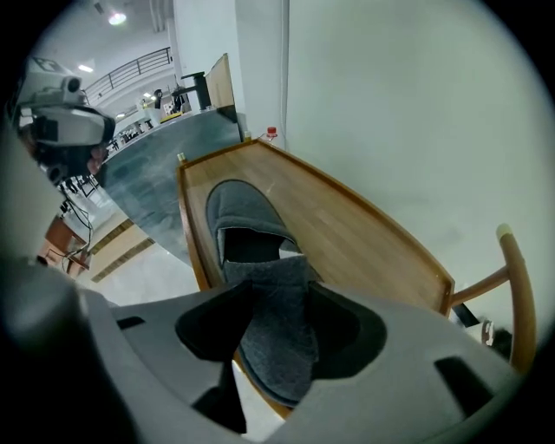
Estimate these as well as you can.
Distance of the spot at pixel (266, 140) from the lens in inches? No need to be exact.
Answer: Approx. 17 in.
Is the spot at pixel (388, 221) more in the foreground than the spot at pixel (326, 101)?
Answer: Yep.
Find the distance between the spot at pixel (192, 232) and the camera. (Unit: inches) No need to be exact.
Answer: Approx. 7 in.
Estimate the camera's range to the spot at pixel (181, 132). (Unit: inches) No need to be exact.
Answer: Approx. 12 in.
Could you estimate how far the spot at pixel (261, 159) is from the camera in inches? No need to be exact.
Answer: Approx. 14 in.
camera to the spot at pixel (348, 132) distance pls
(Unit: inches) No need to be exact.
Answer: Approx. 13 in.
